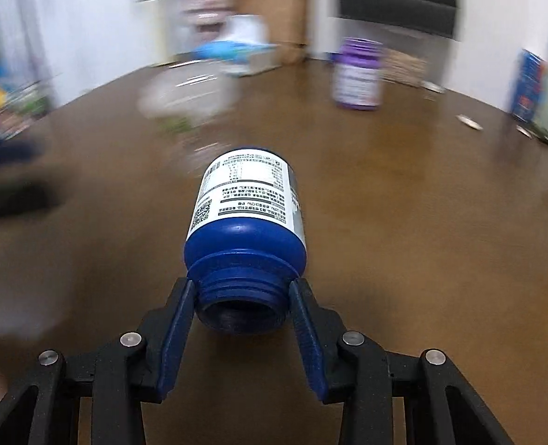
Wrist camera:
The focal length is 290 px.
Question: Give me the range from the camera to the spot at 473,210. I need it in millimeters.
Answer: about 237 mm

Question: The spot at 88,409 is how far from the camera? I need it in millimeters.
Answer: about 108 mm

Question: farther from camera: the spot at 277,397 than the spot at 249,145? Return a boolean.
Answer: false

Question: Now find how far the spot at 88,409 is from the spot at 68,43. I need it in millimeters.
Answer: about 1589 mm

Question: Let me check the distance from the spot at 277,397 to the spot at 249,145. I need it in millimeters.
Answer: about 251 mm

